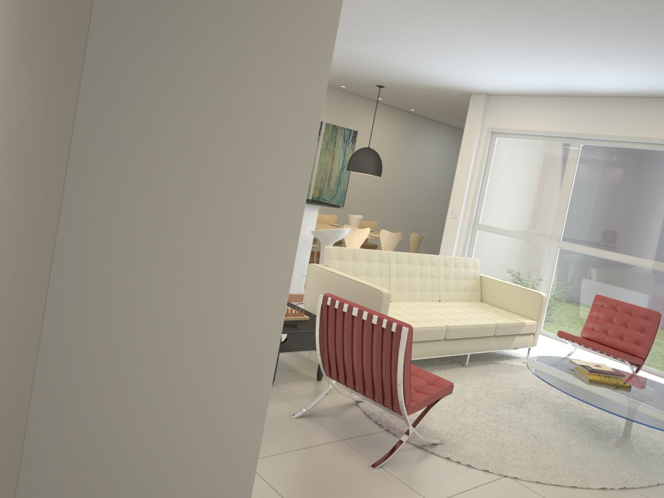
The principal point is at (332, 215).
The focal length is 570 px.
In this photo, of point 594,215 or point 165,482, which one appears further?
point 594,215

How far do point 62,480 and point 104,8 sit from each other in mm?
1330

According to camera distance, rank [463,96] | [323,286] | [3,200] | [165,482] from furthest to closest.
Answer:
[463,96], [323,286], [3,200], [165,482]

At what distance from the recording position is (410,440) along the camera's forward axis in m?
3.60

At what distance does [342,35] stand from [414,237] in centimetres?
398

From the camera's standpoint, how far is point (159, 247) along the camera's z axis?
173 cm

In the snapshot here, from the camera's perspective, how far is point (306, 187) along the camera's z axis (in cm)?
205

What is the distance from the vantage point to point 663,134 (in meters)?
6.74

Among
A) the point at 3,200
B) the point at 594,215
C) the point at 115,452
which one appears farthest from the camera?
the point at 594,215

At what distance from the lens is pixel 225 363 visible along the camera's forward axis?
1.95m

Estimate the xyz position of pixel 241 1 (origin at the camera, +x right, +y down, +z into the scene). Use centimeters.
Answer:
(-28, -66, 176)

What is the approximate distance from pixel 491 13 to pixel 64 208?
4412mm

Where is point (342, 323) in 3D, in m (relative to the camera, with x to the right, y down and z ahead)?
(0.07, 0.66, 3.50)

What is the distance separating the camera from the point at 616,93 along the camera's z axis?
23.1 feet

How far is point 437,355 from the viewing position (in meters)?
5.09

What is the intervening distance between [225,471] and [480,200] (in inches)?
281

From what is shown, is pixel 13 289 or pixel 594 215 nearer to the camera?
pixel 13 289

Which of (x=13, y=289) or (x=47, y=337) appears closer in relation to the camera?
(x=47, y=337)

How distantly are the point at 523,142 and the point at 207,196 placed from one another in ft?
23.4

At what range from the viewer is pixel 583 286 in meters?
7.32

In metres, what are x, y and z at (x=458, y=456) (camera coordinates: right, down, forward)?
(0.77, 1.48, 3.51)

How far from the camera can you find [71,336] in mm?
1604

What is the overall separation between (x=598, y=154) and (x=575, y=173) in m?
0.37
